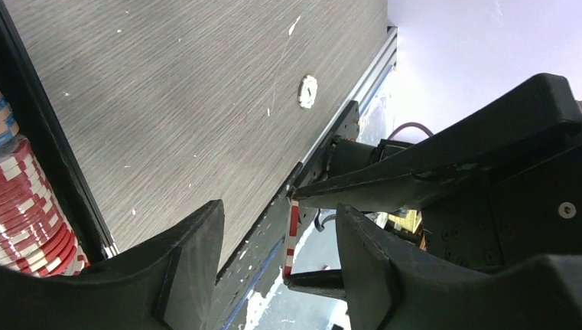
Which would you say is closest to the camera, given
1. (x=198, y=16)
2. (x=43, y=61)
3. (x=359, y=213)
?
(x=359, y=213)

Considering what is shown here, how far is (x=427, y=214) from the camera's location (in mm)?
187

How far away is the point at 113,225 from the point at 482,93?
64.4 centimetres

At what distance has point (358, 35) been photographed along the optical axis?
47.4 centimetres

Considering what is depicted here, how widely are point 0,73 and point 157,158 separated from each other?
0.113 meters

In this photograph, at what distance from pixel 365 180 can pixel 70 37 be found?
16.0cm

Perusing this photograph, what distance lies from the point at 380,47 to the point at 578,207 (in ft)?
1.674

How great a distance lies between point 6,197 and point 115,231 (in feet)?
0.338

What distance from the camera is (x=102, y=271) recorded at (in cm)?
6.4

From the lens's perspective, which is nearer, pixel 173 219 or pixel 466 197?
pixel 466 197

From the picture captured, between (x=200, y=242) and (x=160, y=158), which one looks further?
(x=160, y=158)

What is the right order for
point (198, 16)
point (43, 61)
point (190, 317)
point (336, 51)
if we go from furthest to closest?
point (336, 51) > point (198, 16) > point (43, 61) > point (190, 317)

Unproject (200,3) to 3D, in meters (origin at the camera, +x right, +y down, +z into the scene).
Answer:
(-0.061, -0.109, 0.221)

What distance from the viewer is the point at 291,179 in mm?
401

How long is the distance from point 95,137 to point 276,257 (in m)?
0.280

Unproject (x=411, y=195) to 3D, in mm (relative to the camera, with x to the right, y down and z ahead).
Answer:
(59, 15, 164)

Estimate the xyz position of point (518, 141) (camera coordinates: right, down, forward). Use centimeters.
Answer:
(8.2, -0.9, 12.1)

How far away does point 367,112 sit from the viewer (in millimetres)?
571

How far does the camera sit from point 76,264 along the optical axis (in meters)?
0.147

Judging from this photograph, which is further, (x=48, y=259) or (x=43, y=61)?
(x=43, y=61)

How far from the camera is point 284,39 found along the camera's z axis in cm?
31.8

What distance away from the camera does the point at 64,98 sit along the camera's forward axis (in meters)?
0.164

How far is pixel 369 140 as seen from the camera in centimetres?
62.5
